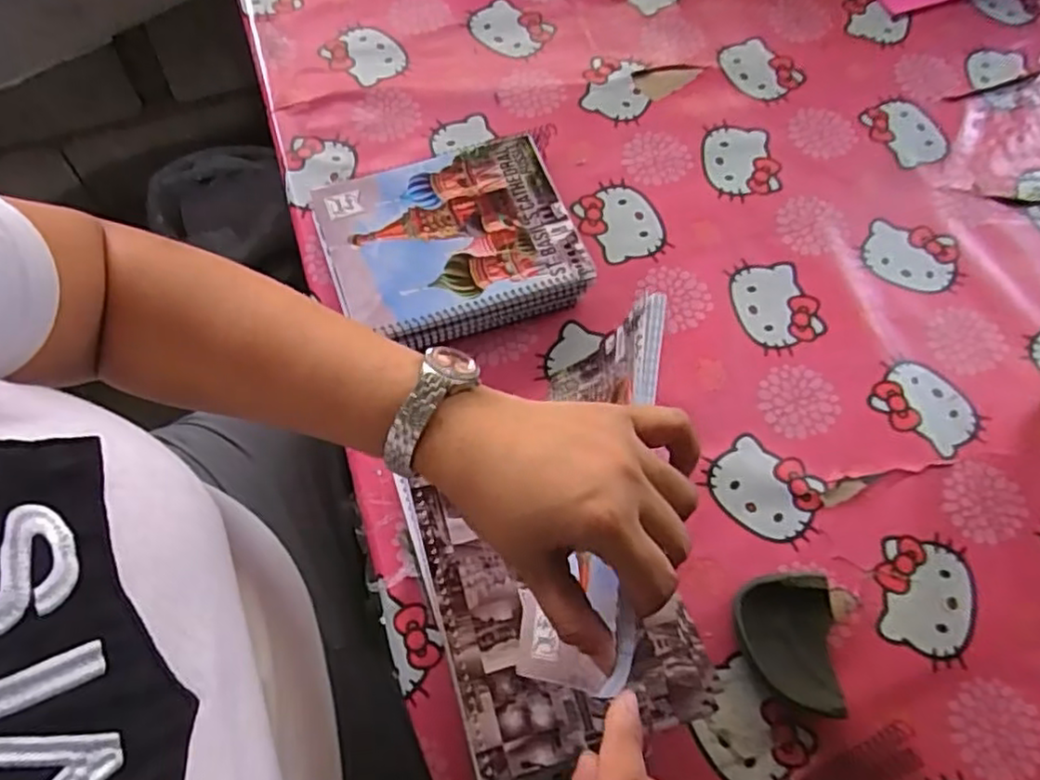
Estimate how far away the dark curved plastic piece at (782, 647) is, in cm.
47.0
